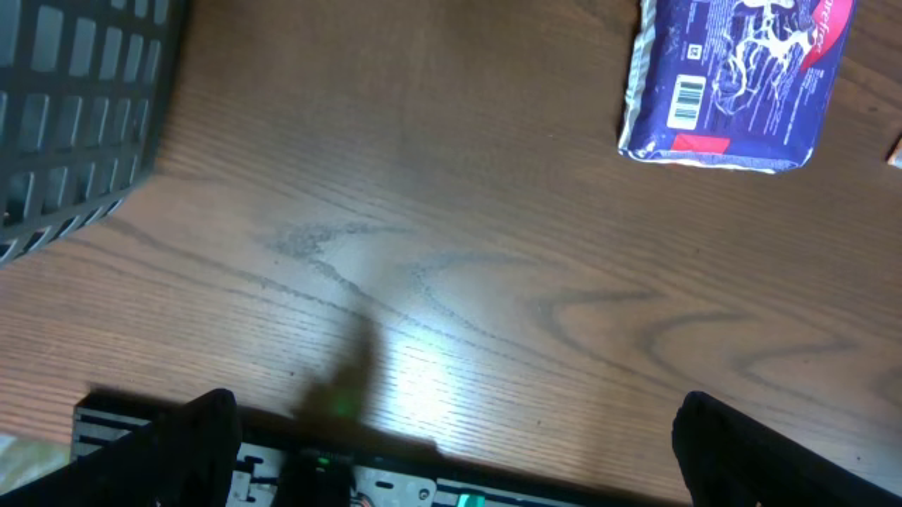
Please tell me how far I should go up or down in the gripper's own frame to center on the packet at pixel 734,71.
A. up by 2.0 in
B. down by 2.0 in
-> A
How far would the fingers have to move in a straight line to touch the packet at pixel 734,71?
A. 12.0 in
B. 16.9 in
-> A
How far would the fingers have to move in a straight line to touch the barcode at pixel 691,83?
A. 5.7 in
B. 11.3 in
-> B
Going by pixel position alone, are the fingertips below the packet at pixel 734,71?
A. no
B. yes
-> B
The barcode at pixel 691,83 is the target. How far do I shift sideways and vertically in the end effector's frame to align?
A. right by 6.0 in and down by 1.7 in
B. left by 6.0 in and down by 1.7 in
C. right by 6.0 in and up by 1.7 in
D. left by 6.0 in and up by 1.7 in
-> C
